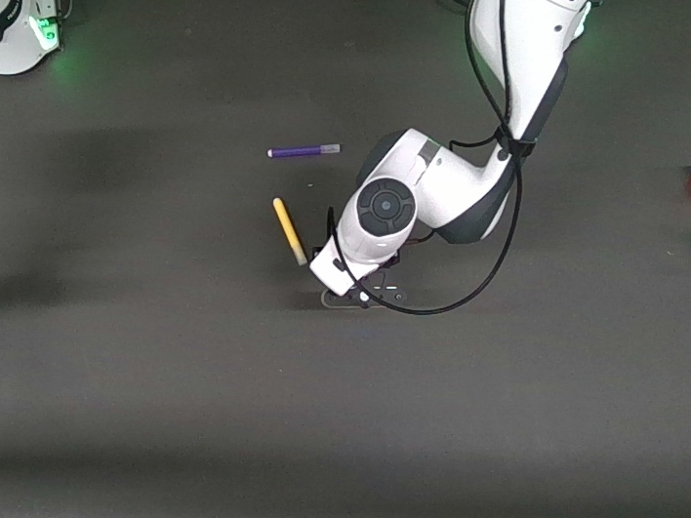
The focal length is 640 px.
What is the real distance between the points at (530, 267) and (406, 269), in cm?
20.9
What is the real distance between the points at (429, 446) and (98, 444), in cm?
52.3
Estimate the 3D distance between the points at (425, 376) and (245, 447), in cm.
31.0
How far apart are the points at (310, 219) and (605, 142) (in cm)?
55.8
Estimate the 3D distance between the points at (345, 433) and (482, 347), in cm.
26.7
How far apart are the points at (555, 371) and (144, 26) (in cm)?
99.7
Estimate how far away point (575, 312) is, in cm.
105.2
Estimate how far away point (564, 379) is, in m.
1.014
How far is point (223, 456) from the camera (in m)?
1.000
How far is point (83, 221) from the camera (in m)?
1.151
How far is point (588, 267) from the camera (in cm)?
107.8
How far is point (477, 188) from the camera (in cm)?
77.0
